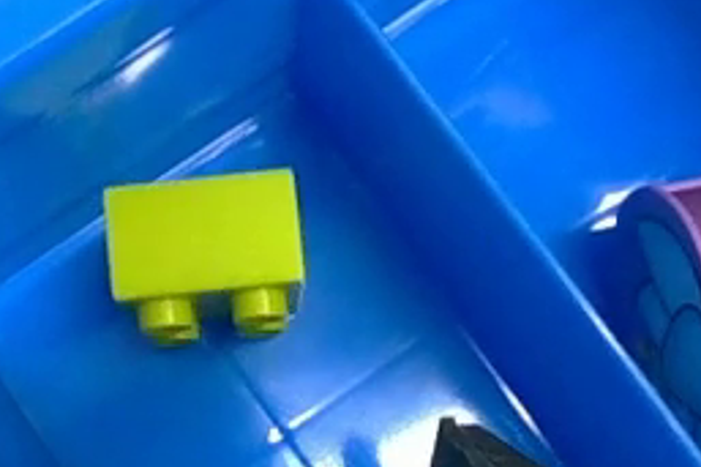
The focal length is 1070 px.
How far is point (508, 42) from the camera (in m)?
0.210
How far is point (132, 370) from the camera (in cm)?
20.3
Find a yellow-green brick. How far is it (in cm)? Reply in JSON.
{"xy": [214, 236], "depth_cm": 17.5}
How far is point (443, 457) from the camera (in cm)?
13.8
